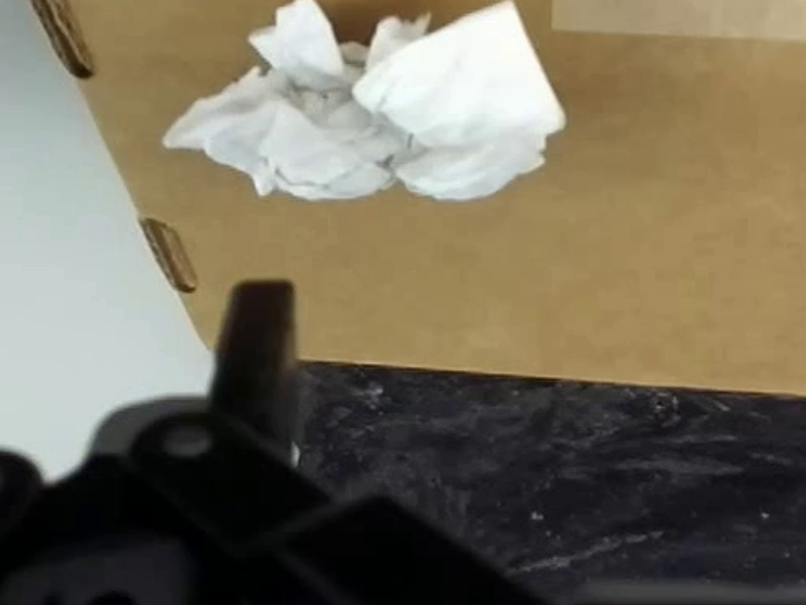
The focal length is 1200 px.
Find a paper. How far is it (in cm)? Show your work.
Location: (423, 110)
Edge pixels: (211, 95), (558, 103)
Size in the image = √((558 - 211)² + (103 - 95)²) = 347 px
Physical size ≈ 7.0 cm
Distance = focal length · physical size / size in the image = 1200 · 7.0 / 347 = 24.2 cm
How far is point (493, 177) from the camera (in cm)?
24.8
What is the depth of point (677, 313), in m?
0.336
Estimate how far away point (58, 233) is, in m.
0.772
